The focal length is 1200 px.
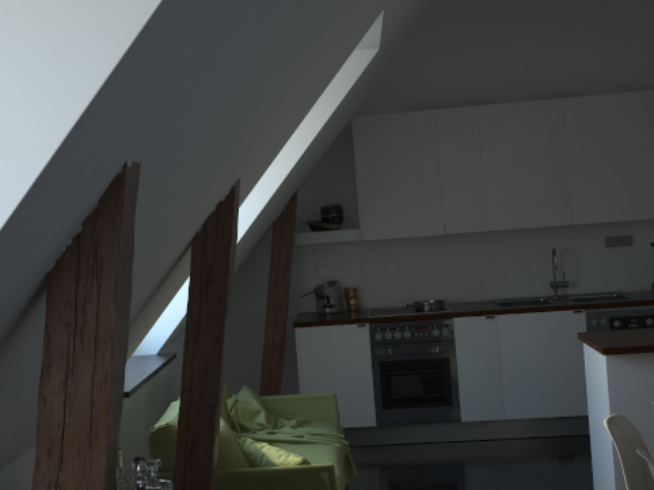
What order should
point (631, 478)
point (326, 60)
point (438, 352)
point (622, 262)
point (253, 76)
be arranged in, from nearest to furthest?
point (253, 76) < point (326, 60) < point (631, 478) < point (438, 352) < point (622, 262)

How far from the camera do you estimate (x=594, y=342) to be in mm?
6460

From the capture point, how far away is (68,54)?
182cm

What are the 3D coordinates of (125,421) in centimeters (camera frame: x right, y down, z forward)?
(-100, 88, 592)

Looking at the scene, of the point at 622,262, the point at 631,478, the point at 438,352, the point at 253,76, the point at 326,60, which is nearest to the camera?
the point at 253,76

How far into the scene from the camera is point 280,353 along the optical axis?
8.76 metres

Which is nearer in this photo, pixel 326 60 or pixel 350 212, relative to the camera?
pixel 326 60

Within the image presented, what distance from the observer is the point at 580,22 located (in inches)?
363

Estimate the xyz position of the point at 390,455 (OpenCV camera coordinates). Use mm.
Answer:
(422, 1433, 8328)

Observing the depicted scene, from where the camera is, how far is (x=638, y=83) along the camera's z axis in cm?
923

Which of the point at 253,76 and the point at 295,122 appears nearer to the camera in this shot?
the point at 253,76

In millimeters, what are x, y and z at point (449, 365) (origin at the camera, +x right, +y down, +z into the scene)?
(849, 845, 8597)

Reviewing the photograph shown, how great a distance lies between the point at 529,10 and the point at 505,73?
50cm

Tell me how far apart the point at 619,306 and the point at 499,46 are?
2148mm

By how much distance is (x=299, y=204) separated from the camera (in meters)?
9.34

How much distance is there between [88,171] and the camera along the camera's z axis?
2.13 m

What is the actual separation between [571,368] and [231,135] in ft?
18.1

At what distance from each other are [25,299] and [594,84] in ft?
24.5

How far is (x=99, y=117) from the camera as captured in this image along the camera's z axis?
1.93 m

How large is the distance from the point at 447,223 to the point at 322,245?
1034mm

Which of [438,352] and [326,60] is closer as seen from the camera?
[326,60]

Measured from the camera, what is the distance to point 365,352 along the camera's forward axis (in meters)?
8.61

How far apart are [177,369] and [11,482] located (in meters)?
3.63
